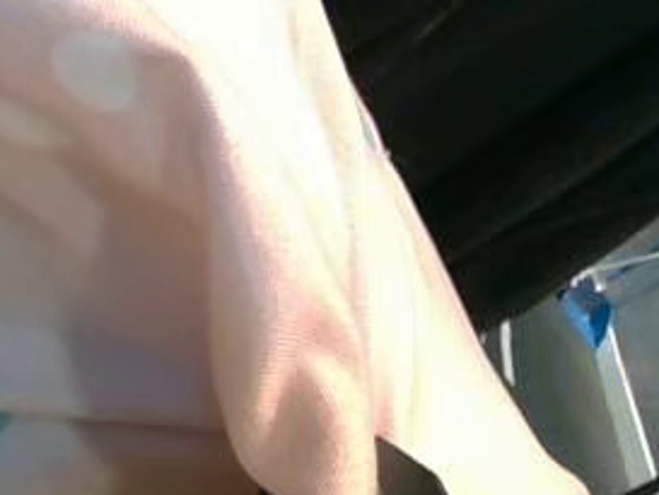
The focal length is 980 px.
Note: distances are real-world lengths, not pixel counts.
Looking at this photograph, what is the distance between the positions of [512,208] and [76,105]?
663 millimetres

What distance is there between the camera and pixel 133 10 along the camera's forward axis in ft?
0.243

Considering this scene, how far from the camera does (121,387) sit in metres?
0.095

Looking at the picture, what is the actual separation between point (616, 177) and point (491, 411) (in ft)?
2.004

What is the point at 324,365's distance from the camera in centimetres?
7.5

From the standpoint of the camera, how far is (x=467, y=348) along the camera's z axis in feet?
0.537

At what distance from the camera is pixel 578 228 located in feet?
2.489

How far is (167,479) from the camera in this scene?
9.9 cm

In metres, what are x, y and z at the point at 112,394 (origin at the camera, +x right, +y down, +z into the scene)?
(-0.021, 0.014, 0.095)

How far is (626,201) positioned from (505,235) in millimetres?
94

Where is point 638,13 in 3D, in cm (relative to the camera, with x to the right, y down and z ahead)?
(19.5, -14.8, 65.5)

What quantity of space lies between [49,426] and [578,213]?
690 mm

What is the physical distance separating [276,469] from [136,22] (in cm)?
3.5

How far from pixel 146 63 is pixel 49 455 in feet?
0.145

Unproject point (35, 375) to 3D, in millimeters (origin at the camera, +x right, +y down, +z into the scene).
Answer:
(-29, 12, 93)

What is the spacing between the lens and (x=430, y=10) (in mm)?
622

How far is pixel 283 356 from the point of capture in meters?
0.073

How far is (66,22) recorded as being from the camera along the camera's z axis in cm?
7.2
